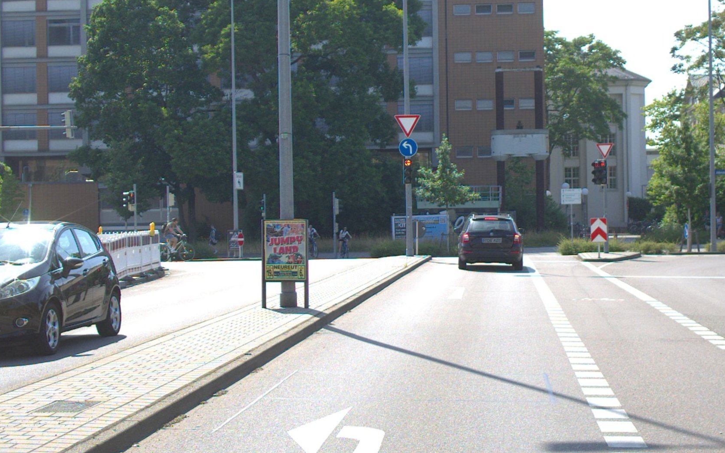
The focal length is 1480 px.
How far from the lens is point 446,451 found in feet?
31.1

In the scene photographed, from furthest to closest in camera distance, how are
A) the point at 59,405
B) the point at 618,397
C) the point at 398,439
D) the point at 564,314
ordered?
the point at 564,314 > the point at 618,397 > the point at 59,405 > the point at 398,439

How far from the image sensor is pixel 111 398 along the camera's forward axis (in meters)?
11.0

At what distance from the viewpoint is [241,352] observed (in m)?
14.6

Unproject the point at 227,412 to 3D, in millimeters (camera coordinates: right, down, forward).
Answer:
(-1025, 1393, 11226)

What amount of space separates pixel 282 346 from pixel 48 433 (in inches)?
242

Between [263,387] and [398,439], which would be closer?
[398,439]

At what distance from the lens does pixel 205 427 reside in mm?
10482

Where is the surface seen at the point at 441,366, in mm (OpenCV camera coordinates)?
(789, 1382, 14760)

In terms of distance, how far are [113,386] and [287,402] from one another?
4.54 ft

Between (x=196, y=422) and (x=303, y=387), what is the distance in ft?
7.55

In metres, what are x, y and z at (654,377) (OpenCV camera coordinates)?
(2.72, 1.40, 13.81)

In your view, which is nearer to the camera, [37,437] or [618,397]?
[37,437]

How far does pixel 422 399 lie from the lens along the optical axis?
12.1 m

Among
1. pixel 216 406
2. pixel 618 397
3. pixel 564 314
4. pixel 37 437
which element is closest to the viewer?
pixel 37 437

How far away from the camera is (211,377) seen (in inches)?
493

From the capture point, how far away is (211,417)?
1094cm

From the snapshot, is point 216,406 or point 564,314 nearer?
point 216,406

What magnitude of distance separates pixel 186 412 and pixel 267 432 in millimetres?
779

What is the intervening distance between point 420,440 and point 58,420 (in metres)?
2.41

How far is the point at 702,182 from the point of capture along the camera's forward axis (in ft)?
234

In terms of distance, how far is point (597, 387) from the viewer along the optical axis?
13.1 meters

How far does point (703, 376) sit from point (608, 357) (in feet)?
6.05
